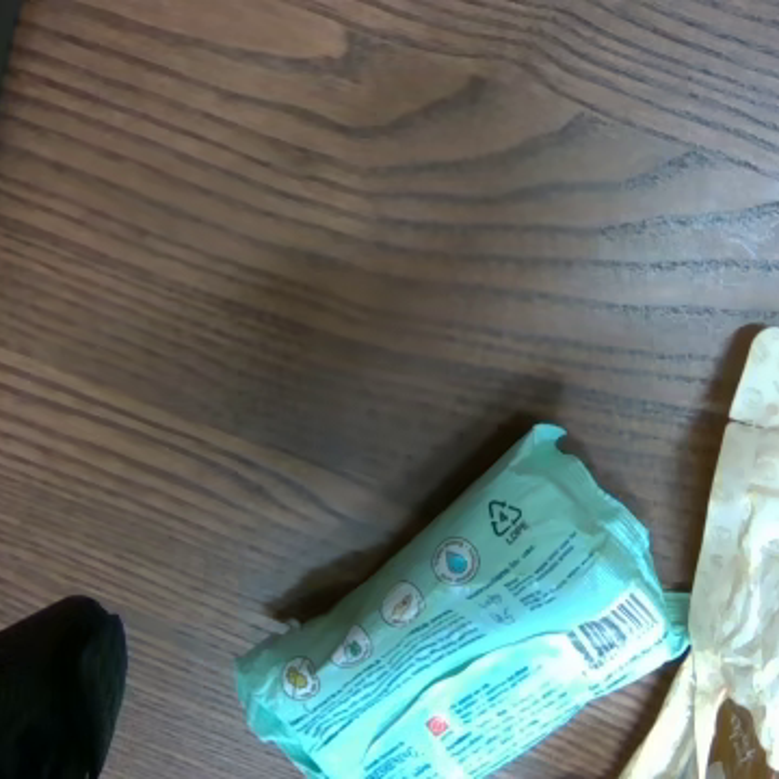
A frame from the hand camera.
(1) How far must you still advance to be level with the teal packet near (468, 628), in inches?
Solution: about 3.0 in
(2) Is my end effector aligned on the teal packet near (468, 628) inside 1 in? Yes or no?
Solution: no
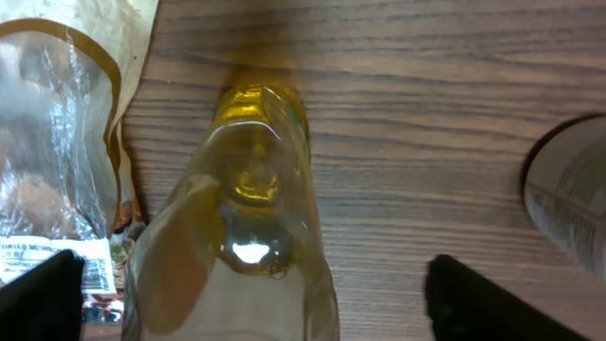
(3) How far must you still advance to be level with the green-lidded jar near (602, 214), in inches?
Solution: about 1.9 in
